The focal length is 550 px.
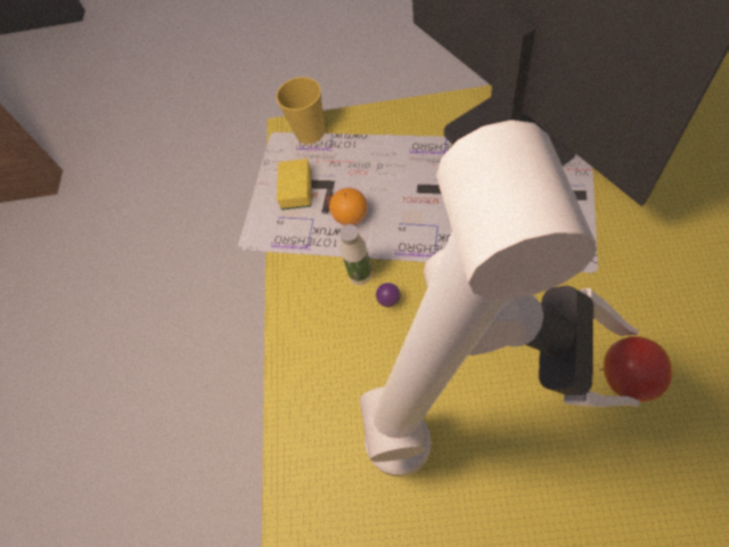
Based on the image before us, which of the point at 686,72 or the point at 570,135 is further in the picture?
the point at 570,135

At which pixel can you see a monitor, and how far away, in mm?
(588,73), 792 mm

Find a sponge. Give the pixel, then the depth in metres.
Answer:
(294, 184), 1.057 metres

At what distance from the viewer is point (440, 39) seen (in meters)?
1.07

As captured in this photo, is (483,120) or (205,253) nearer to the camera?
(483,120)

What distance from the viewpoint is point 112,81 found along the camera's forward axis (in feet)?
7.40

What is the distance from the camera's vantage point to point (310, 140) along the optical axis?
3.735ft

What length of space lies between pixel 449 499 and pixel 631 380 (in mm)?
312

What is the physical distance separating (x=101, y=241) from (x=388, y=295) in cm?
133.8

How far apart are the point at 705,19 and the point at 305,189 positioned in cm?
66.7

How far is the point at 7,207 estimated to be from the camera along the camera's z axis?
78.62 inches

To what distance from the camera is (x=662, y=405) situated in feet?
2.69

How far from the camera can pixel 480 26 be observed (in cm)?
94.4

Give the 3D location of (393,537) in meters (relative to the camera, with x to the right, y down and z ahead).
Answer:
(0.041, 0.372, 0.781)

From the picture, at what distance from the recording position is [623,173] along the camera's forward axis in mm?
849

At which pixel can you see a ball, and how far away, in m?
(387, 294), 0.917 m

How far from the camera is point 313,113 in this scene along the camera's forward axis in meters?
1.07

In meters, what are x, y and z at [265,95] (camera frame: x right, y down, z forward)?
(-0.375, -0.678, 2.106)

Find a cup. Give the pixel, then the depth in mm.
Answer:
(304, 117), 1071 mm

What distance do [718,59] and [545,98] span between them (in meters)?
0.31

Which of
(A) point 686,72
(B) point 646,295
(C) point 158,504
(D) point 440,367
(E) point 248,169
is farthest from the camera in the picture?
(E) point 248,169
